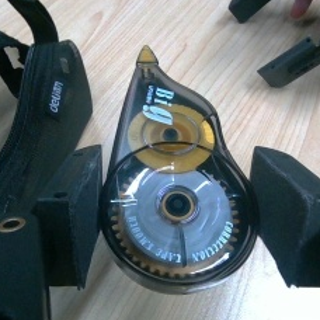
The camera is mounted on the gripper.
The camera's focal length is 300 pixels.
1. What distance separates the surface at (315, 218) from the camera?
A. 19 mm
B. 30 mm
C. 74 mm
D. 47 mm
C.
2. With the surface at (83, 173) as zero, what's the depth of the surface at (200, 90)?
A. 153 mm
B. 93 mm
A.
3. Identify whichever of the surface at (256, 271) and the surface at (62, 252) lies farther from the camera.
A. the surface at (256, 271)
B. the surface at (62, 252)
A.
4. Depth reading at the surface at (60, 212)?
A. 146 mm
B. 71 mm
B.
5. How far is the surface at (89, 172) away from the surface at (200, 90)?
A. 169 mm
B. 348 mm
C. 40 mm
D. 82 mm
A.
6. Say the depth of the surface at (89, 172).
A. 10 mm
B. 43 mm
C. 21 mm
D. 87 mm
D.
